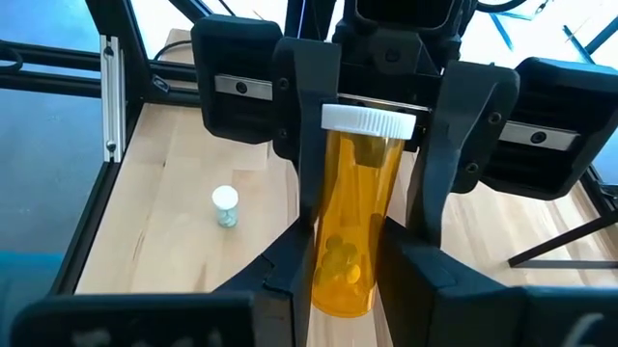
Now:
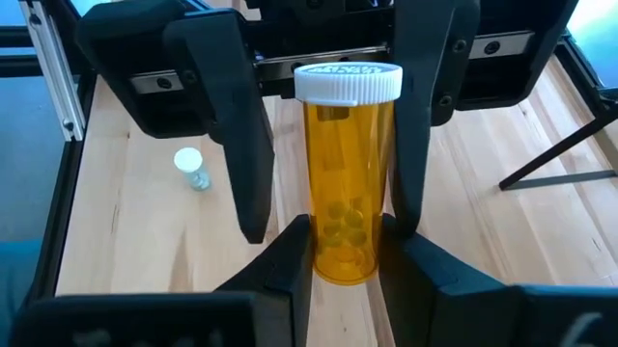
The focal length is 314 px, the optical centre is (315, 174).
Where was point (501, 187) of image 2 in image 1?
[510, 264]
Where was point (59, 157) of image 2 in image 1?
[95, 176]
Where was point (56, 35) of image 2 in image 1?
[122, 66]
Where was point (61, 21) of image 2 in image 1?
[129, 55]
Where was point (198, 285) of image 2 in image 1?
hidden
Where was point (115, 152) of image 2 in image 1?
[149, 179]
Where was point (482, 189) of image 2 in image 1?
[491, 262]
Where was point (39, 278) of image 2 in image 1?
[54, 295]
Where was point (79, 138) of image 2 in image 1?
[118, 160]
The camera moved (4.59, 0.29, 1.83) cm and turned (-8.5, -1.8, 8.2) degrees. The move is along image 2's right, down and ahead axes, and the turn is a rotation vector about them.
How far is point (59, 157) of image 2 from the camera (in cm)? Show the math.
Match in image 1: (95, 176)
Lens distortion: small
Without the rotation = (95, 176) rotated by (8.5, 1.8, -8.2) degrees = (108, 160)
Parallax in x = 108 - 59 = 49 px
Pixels from centre = 108 - 315 = -207 px
Depth = (focal length × move right - pixels from centre × move ahead) / parallax = (314 × 4.59 - (-207) × 1.83) / 49 = (1441.26 - (-378.81)) / 49 = 1820.07 / 49 = 37.1 cm
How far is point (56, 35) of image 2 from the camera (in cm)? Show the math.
Match in image 1: (122, 66)
Lens distortion: small
Without the rotation = (122, 66) rotated by (8.5, 1.8, -8.2) degrees = (108, 44)
Parallax in x = 108 - 56 = 52 px
Pixels from centre = 108 - 315 = -207 px
Depth = (focal length × move right - pixels from centre × move ahead) / parallax = (314 × 4.59 - (-207) × 1.83) / 52 = (1441.26 - (-378.81)) / 52 = 1820.07 / 52 = 35.0 cm
